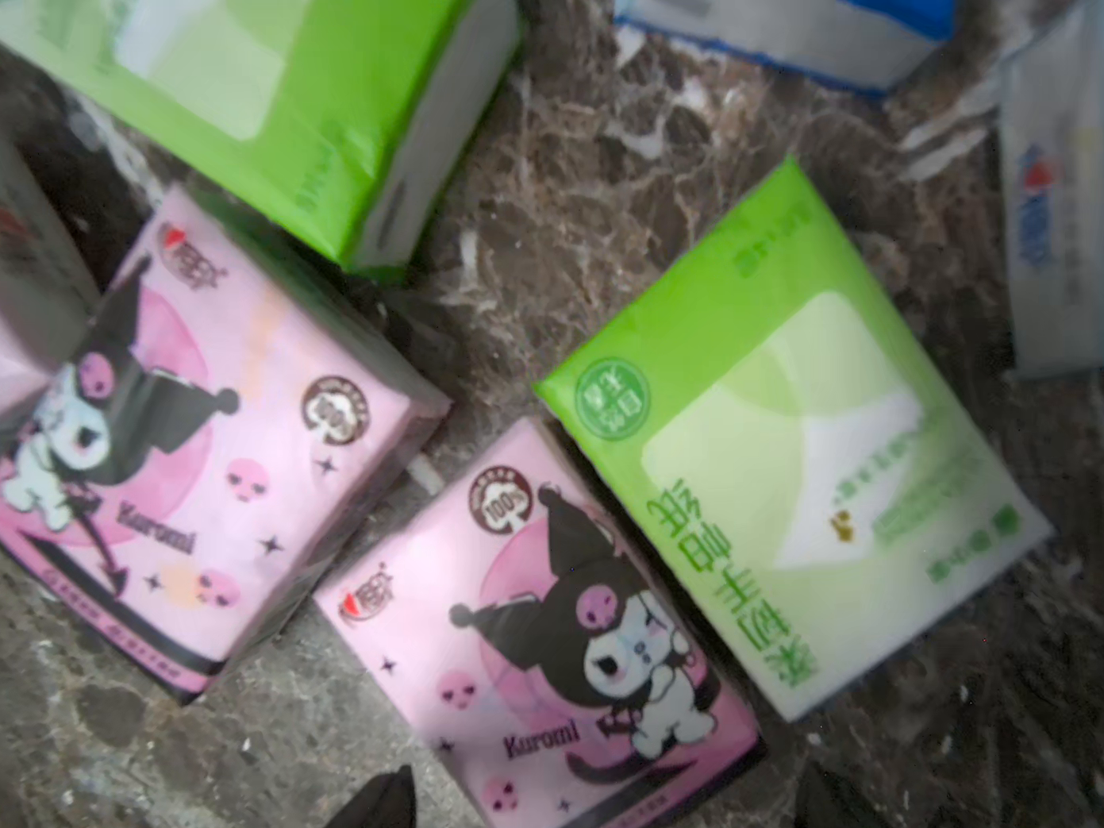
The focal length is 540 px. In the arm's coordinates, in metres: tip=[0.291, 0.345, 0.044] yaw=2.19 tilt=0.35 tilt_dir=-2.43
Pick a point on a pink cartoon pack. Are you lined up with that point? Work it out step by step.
Pink cartoon pack: pixel (539, 661)
Going straight down, the gripper lands at: (603, 783)
Gap right in the picture ≈ -0.012 m
Gap up in the picture ≈ 0.022 m
Picture right, in the arm's axes = (cos(yaw), sin(yaw)) = (cos(2.19), sin(2.19)) = (-0.580, 0.814)
Picture up, in the arm's axes = (-sin(yaw), cos(yaw)) = (-0.814, -0.580)
Move = gap right × picture right + gap up × picture up = -0.012 × (-0.580, 0.814) + 0.022 × (-0.814, -0.580) = (-0.011, -0.023) m
Goal = tip + move = (0.291, 0.345) + (-0.011, -0.023) = (0.280, 0.322) m
Length of the move = √((-0.011)² + (-0.023)²) = 0.025 m
Lined up (within 0.02 m)? 0.025 ≥ 0.02, so no
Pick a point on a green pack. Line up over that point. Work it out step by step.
Green pack: pixel (792, 437)
Going straight down, the gripper lands at: (603, 783)
Gap right in the picture ≈ 0.030 m
Gap up in the picture ≈ 0.059 m
Picture right, in the arm's axes = (cos(yaw), sin(yaw)) = (cos(2.19), sin(2.19)) = (-0.580, 0.814)
Picture up, in the arm's axes = (-sin(yaw), cos(yaw)) = (-0.814, -0.580)
Move = gap right × picture right + gap up × picture up = 0.030 × (-0.580, 0.814) + 0.059 × (-0.814, -0.580) = (-0.065, -0.010) m
Goal = tip + move = (0.291, 0.345) + (-0.065, -0.010) = (0.226, 0.335) m
Length of the move = √((-0.065)² + (-0.010)²) = 0.066 m
Lined up before moving (within 0.02 m)? 0.066 ≥ 0.02, so no
